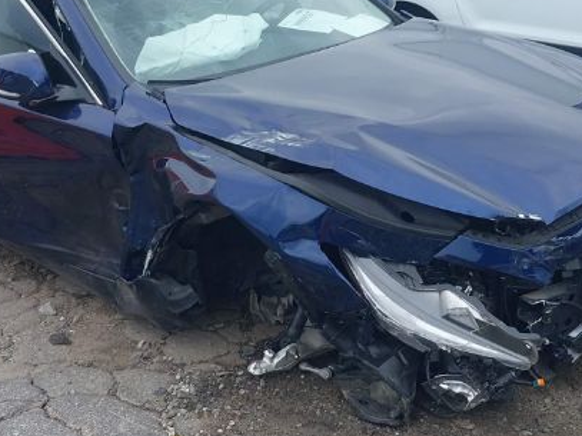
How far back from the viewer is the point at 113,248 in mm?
3807

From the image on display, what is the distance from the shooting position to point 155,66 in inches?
148

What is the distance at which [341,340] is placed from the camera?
326 centimetres

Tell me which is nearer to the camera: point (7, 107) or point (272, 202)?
point (272, 202)

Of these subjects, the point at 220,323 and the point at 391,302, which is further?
the point at 220,323

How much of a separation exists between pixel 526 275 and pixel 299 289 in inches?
28.2

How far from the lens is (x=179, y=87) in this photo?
3.63 metres

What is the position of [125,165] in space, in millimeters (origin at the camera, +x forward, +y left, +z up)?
(3615, 614, 196)

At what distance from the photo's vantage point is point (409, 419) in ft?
10.9

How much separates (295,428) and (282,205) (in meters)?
0.79

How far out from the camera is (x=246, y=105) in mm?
3461

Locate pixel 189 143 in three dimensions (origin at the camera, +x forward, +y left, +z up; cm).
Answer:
(340, 35, 26)

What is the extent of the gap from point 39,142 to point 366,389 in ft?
5.41

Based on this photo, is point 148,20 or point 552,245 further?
point 148,20

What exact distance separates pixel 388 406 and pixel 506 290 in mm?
569

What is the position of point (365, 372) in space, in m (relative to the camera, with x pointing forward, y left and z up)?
(3.38, -0.25, -0.52)

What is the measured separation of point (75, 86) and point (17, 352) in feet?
3.73

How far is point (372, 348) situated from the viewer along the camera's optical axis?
126 inches

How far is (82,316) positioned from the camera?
4.30 m

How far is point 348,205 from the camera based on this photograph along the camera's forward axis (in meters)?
3.07

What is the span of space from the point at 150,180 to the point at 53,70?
0.72 metres
